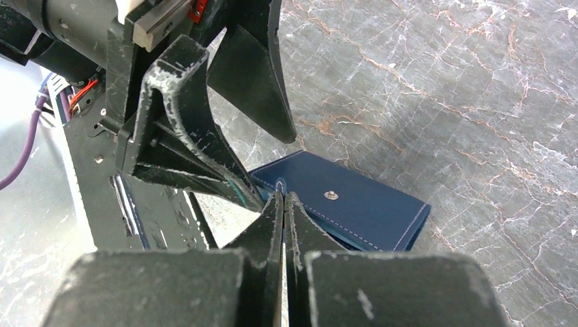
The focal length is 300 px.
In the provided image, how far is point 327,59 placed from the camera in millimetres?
271

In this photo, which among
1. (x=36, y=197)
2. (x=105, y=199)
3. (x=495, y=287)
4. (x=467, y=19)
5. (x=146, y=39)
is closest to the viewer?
(x=146, y=39)

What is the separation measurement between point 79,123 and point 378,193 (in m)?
0.353

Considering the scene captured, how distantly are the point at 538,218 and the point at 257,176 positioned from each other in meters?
0.186

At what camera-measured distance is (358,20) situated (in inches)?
10.69

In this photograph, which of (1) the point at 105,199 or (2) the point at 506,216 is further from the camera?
(1) the point at 105,199

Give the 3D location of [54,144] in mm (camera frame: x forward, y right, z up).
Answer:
(358, -286, 25)

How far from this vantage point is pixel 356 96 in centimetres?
25.3

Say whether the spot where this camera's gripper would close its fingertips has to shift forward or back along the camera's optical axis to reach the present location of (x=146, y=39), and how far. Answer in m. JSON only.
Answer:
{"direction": "back", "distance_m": 0.051}

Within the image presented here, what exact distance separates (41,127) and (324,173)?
15.20 inches

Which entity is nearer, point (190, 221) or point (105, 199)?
point (190, 221)

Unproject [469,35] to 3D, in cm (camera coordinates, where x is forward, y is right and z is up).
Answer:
(23.6, 14.7, 10.5)

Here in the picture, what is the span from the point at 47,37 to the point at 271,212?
0.339m

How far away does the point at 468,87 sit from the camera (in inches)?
8.91

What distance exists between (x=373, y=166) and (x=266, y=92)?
104 millimetres

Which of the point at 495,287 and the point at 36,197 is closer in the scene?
the point at 495,287

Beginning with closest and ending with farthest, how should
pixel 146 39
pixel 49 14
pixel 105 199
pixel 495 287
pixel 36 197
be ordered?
1. pixel 146 39
2. pixel 49 14
3. pixel 495 287
4. pixel 105 199
5. pixel 36 197

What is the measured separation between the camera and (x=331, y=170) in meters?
0.205

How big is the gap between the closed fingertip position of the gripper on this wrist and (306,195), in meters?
0.031

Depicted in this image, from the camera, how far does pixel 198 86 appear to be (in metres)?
0.105

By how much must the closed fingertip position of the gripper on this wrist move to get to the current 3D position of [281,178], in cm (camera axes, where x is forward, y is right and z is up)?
(4.0, -0.2, 0.8)

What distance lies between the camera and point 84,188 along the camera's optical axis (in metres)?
0.321

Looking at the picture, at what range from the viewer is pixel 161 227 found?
0.922 feet

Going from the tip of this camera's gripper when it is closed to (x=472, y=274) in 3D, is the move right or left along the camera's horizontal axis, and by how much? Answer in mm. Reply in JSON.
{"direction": "right", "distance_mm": 23}

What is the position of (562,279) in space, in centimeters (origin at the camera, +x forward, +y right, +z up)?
(18.1, 17.0, -7.1)

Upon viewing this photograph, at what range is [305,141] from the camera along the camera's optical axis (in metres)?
0.258

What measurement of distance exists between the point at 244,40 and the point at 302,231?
122 millimetres
